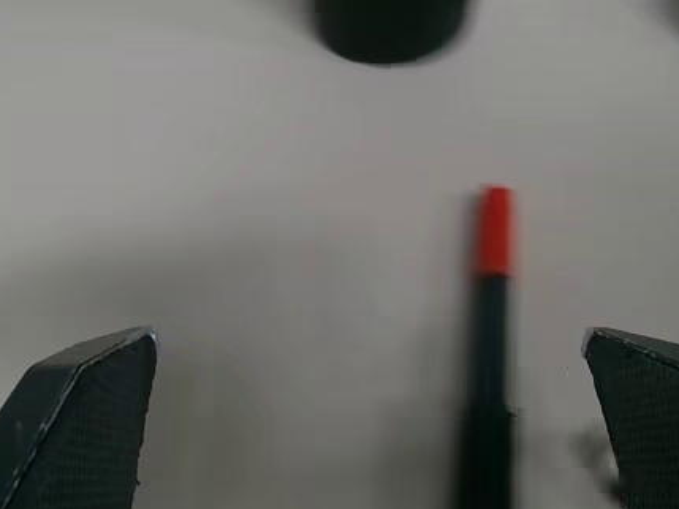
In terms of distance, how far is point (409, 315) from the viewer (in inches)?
6.55

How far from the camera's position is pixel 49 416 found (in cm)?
6.5

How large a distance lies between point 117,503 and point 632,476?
0.072 meters

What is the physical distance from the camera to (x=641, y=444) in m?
0.087

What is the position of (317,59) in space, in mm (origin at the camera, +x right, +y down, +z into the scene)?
(-8, -71, 232)

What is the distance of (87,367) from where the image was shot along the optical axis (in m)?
0.074

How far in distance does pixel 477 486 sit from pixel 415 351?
3.7cm

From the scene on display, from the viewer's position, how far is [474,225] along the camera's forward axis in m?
0.183

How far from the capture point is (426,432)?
14.7cm

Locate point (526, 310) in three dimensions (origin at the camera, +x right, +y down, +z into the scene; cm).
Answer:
(4.9, 1.5, 16.7)

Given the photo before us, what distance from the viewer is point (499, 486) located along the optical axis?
0.135 metres

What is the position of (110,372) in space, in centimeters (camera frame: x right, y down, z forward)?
(-3.0, 1.6, 8.0)

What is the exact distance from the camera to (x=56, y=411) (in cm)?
6.6

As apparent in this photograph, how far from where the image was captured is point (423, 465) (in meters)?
0.142

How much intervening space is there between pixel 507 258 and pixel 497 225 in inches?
0.43
